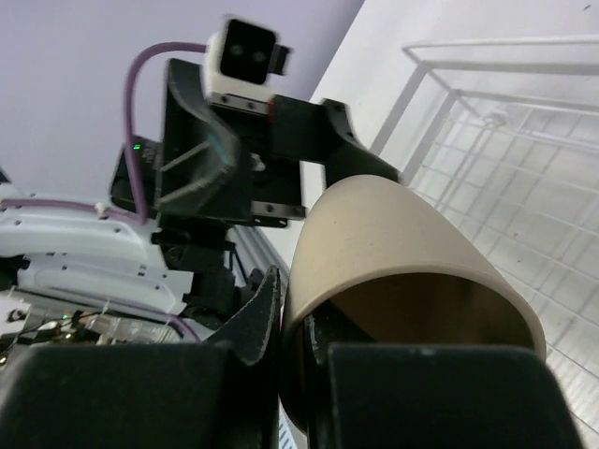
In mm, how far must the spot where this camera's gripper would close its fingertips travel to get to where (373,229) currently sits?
52

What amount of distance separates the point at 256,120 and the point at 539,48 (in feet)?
1.025

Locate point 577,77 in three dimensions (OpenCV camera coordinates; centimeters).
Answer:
(25.4, -13.5, 32.9)

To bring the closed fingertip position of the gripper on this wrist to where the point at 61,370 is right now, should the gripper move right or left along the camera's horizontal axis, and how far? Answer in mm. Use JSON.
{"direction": "left", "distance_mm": 20}

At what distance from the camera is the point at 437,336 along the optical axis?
5.56 inches

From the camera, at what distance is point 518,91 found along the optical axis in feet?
1.224

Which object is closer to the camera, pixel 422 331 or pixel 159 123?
pixel 422 331

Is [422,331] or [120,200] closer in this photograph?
[422,331]

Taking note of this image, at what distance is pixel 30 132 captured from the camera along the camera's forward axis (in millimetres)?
640

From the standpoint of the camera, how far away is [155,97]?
689mm

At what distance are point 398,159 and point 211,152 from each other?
0.357m

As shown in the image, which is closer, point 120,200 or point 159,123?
point 120,200

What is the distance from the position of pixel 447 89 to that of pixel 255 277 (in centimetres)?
44.1

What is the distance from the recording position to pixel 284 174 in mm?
274

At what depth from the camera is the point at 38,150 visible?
65.5 cm

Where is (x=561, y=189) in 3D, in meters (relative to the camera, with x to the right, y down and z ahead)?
(0.223, -0.031, 0.307)

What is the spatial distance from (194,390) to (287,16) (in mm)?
814

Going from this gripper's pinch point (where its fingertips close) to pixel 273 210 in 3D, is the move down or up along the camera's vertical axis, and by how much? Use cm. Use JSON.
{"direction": "up", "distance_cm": 3.1}

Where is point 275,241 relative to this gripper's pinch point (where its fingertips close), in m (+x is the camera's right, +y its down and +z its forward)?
(-0.039, 0.009, 0.523)

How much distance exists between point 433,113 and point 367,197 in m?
0.379

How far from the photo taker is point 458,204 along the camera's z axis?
0.384m

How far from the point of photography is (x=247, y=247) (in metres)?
0.760

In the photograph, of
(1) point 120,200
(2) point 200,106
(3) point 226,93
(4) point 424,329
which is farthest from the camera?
(1) point 120,200

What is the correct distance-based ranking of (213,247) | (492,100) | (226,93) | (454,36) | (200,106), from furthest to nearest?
(454,36), (492,100), (213,247), (226,93), (200,106)

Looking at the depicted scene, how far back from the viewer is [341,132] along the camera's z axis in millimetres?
260

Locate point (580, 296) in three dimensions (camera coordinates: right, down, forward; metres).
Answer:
(0.211, 0.053, 0.270)
